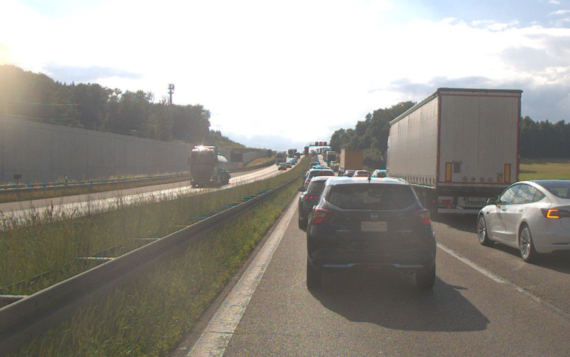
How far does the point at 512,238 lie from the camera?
42.9ft

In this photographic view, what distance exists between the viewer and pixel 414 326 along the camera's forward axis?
22.4 ft

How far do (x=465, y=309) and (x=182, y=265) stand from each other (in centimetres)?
366

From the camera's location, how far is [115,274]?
624 centimetres

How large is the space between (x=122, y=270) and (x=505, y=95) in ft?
53.8

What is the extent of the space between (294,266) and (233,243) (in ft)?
4.99

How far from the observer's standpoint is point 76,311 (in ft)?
17.0

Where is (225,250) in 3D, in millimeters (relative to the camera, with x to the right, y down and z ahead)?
(-944, 1087, 10887)

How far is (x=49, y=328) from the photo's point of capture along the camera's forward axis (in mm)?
4753

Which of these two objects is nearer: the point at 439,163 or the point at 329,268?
the point at 329,268

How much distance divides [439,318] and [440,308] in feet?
2.08

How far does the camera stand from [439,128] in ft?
66.2

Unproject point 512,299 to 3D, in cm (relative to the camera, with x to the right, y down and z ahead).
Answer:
(284, 143, 832)

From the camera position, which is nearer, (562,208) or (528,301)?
(528,301)

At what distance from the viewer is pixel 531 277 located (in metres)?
9.95

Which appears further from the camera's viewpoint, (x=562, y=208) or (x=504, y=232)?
(x=504, y=232)

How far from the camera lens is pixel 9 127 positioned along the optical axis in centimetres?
5647

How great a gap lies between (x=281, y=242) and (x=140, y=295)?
8263 mm

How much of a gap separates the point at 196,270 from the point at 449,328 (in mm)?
3377

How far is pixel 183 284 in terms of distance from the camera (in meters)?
7.52

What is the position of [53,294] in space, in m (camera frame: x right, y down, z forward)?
(-1.53, 0.74, 4.64)

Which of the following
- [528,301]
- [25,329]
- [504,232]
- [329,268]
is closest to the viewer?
[25,329]

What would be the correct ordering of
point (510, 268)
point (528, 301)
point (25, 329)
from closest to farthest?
point (25, 329) → point (528, 301) → point (510, 268)
